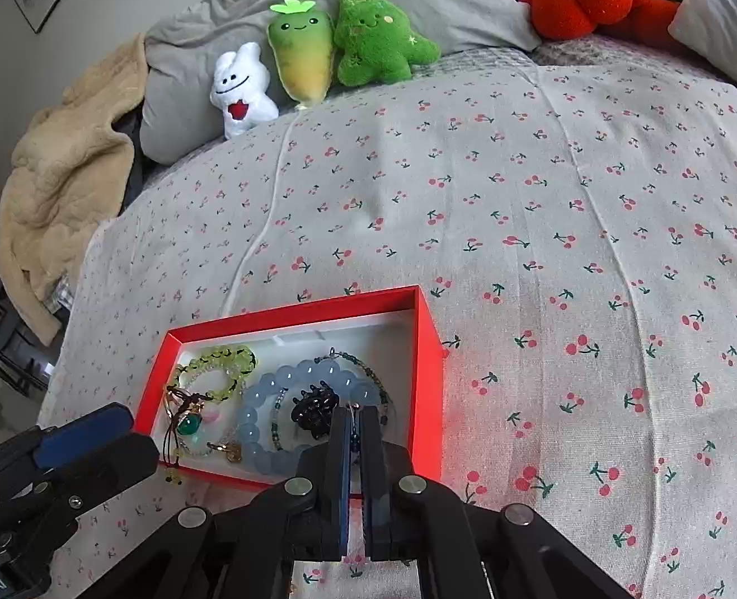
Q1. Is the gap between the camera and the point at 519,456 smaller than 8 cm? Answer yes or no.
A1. No

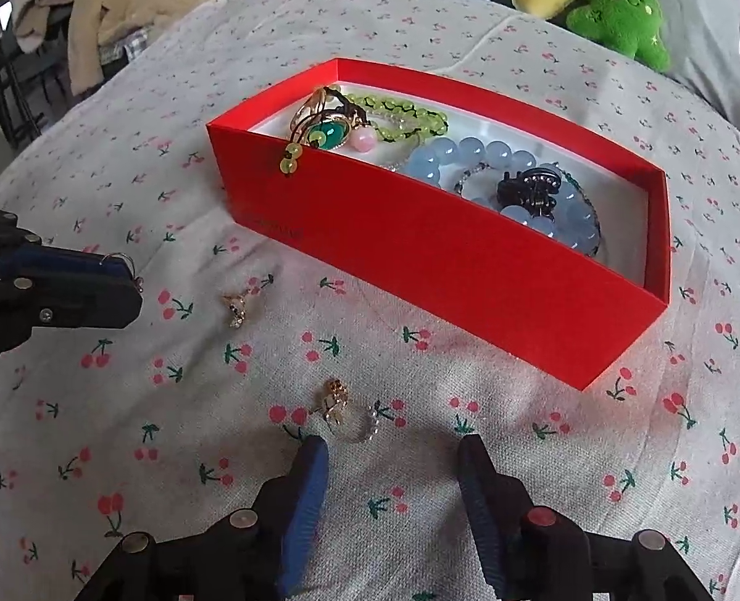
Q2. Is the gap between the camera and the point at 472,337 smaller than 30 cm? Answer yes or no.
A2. Yes

